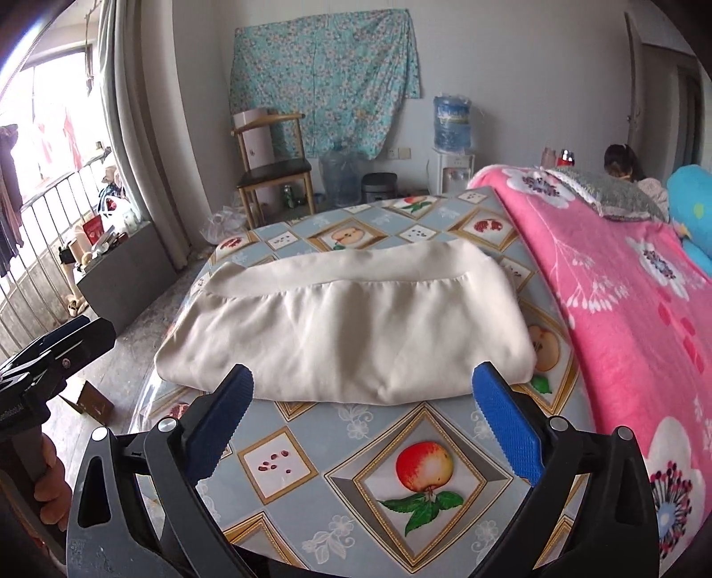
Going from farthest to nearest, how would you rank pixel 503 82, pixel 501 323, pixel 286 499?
pixel 503 82 → pixel 501 323 → pixel 286 499

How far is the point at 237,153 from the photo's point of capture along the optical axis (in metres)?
1.708

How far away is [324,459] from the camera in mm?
232

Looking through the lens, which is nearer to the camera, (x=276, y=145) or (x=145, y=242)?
(x=145, y=242)

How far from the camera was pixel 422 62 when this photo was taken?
1333mm

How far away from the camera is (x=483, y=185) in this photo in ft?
2.335

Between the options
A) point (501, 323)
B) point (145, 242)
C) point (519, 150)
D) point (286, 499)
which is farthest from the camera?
point (519, 150)

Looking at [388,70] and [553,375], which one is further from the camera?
[388,70]

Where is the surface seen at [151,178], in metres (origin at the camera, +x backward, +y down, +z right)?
(-1.132, -0.657, -1.237)

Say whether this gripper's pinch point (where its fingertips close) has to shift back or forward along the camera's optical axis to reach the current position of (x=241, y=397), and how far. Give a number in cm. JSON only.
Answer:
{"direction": "back", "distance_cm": 3.1}

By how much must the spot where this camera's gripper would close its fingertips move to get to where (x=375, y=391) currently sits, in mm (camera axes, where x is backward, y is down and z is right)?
(-134, 64, 11)

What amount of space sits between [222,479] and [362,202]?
1.726 meters

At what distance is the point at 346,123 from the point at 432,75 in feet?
2.355

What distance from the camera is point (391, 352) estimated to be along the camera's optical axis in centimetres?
29.3

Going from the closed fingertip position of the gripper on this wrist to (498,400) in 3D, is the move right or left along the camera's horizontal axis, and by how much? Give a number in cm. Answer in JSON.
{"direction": "right", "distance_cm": 4.9}

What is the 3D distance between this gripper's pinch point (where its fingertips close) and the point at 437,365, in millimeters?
168

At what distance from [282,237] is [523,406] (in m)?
0.590

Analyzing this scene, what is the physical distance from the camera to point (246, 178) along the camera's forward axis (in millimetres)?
1288

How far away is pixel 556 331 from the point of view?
292 millimetres

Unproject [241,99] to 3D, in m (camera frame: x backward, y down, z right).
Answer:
(-1.483, -1.407, -0.894)

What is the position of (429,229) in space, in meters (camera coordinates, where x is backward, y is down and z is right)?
(-0.540, -0.127, 0.135)

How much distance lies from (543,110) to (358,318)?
2292 mm

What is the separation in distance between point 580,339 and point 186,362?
54.6 centimetres

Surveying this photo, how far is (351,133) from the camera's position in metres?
1.704

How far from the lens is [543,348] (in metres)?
0.280

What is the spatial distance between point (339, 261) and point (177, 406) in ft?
1.051
